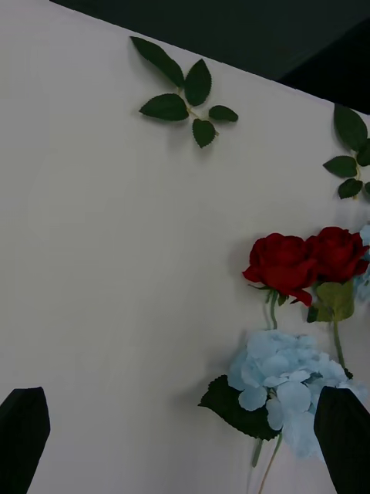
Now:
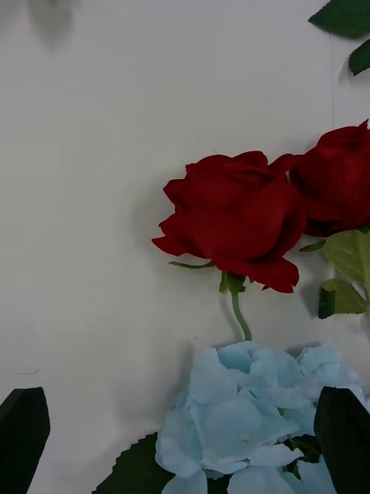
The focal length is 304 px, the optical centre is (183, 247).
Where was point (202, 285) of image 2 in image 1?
[255, 298]
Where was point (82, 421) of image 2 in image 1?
[188, 366]
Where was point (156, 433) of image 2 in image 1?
[223, 375]
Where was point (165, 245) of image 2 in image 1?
[248, 275]
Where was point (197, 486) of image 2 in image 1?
[262, 391]
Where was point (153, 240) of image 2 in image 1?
[242, 272]
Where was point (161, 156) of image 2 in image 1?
[245, 227]
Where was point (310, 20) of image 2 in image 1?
[323, 165]
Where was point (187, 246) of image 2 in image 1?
[259, 278]
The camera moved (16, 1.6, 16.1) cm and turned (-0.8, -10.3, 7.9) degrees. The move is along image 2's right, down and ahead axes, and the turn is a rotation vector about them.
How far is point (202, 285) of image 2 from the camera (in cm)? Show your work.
In image 1: (255, 298)
Lens distortion: small
With the camera's turn undone = (255, 298) rotated by (0.8, 10.3, -7.9) degrees = (322, 282)
Parallax in x = 322 - 202 = 120 px
Pixels from centre = 322 - 183 = 139 px
Depth = (focal length * move right - pixels from centre * move ahead) / parallax = (304 * 16 - 139 * 16.1) / 120 = (4864 - 2237.9) / 120 = 2626.1 / 120 = 21.9 cm
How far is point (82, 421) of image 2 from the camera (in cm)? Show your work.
In image 1: (188, 366)
Lens distortion: small
With the camera's turn undone = (188, 366) rotated by (0.8, 10.3, -7.9) degrees = (260, 358)
Parallax in x = 260 - 82 = 178 px
Pixels from centre = 260 - 183 = 77 px
Depth = (focal length * move right - pixels from centre * move ahead) / parallax = (304 * 16 - 77 * 16.1) / 178 = (4864 - 1239.7) / 178 = 3624.3 / 178 = 20.4 cm
